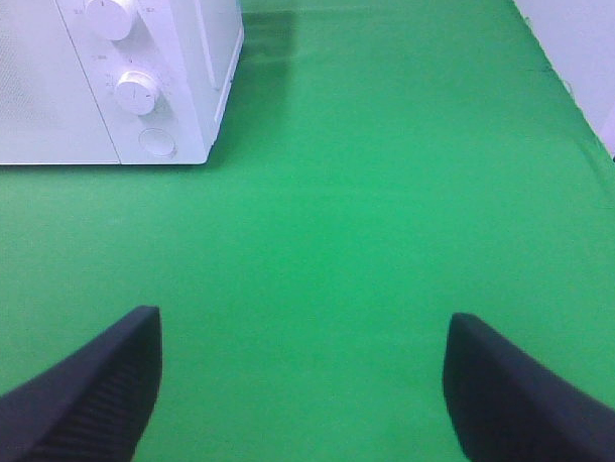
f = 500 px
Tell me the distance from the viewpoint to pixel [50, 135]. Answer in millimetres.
Maybe 518 mm.
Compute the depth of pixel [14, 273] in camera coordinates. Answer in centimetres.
The depth is 46.2 cm.
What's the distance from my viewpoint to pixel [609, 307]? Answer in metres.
About 0.410 m.
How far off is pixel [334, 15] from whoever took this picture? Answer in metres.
I'd estimate 0.781 m.
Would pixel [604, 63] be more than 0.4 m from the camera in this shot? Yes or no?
Yes
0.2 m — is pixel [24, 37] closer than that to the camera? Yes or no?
No
